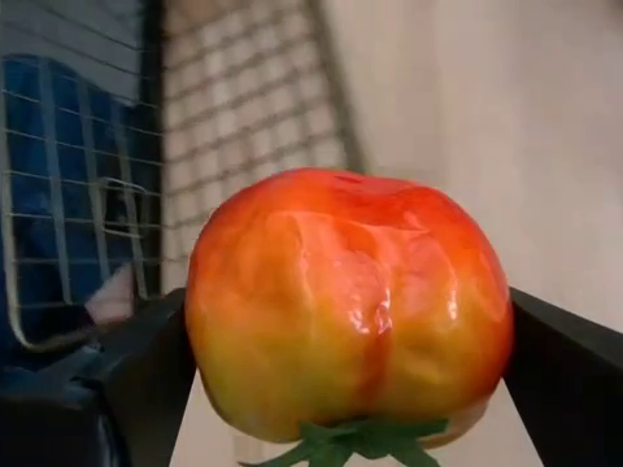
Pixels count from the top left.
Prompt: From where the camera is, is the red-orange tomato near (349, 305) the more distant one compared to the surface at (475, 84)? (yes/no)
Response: No.

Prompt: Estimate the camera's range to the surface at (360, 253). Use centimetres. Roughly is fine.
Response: 8

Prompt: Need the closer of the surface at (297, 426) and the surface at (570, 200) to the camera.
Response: surface at (297, 426)

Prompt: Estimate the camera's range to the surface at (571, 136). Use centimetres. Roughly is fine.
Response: 25

